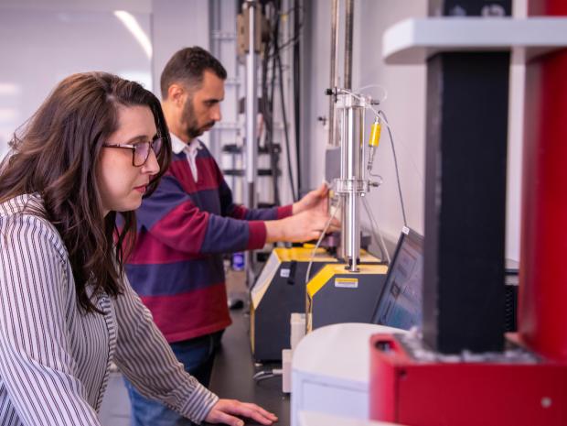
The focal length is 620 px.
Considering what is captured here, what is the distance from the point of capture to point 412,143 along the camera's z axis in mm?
1751

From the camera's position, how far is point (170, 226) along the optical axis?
1.84 meters

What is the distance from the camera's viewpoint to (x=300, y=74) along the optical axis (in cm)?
377

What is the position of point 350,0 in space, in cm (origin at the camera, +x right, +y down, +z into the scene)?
(20, -62, 179)

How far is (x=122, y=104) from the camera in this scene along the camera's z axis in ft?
3.74

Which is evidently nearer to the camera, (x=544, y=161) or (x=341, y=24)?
(x=544, y=161)

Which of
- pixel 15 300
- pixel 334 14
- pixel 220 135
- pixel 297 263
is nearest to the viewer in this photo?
pixel 15 300

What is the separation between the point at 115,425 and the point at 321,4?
2403mm

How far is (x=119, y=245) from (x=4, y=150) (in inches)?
157

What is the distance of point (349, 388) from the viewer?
621mm

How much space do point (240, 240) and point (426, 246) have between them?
135 cm

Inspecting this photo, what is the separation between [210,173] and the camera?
2160 mm

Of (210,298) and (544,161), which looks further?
(210,298)

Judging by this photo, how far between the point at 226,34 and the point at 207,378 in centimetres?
316

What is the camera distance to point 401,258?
1235 millimetres

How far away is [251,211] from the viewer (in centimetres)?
238

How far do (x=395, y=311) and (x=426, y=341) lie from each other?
59cm

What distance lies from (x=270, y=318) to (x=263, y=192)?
2.81 meters

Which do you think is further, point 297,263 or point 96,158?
point 297,263

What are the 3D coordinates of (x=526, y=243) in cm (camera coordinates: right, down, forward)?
(24, 3, 62)

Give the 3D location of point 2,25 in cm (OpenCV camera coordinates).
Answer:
(-208, -139, 455)

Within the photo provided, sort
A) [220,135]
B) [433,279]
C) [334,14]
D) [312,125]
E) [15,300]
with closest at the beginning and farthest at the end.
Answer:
[433,279], [15,300], [334,14], [312,125], [220,135]

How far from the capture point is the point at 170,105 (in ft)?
6.87
